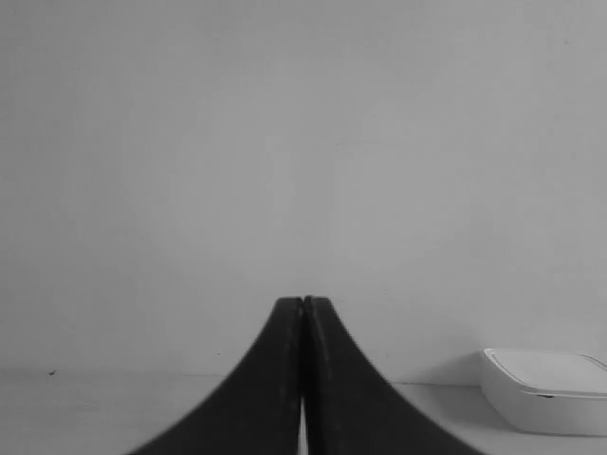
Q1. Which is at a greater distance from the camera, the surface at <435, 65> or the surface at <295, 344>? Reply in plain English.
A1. Between the surface at <295, 344> and the surface at <435, 65>, the one that lies farther from the camera is the surface at <435, 65>.

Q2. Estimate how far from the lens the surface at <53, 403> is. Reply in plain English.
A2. Looking through the camera, the surface at <53, 403> is about 23.0 inches away.

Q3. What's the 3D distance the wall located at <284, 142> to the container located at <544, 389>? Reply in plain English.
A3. Measured point to point, the wall located at <284, 142> and the container located at <544, 389> are 18.1 inches apart.

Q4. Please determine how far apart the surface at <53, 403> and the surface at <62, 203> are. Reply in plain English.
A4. The real-world distance between the surface at <53, 403> and the surface at <62, 203> is approximately 10.0 inches.

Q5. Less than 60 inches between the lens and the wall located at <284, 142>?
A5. yes

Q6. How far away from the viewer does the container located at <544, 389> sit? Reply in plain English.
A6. The container located at <544, 389> appears at a camera distance of 23.6 inches.

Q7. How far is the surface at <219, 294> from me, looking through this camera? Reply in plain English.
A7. The camera sees the surface at <219, 294> at a depth of 25.9 inches.

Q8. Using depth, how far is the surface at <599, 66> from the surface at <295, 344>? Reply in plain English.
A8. Straight-line distance, the surface at <599, 66> to the surface at <295, 344>: 28.4 inches.

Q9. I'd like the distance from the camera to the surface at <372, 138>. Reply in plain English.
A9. The surface at <372, 138> has a depth from the camera of 25.1 inches.

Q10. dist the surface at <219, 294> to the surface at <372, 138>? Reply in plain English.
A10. The surface at <219, 294> and the surface at <372, 138> are 12.0 inches apart.

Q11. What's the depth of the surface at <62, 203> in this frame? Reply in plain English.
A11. The camera sees the surface at <62, 203> at a depth of 24.8 inches.

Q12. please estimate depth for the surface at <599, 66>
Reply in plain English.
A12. The estimated depth of the surface at <599, 66> from the camera is 25.3 inches.

